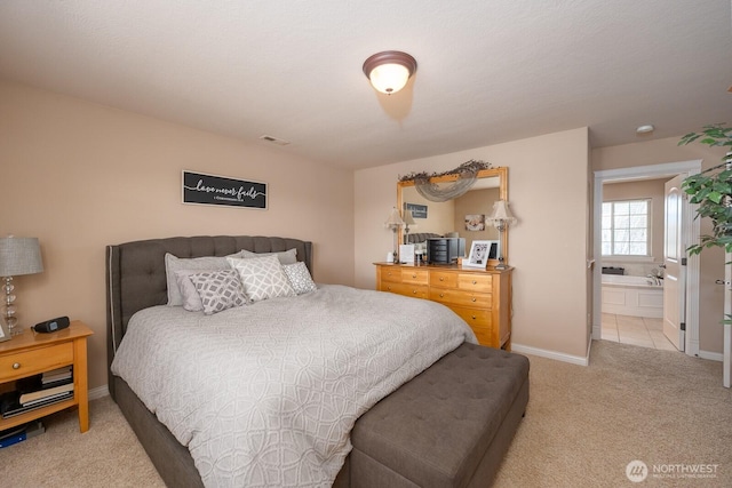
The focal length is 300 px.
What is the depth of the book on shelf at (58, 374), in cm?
202.3
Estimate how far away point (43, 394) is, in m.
1.918
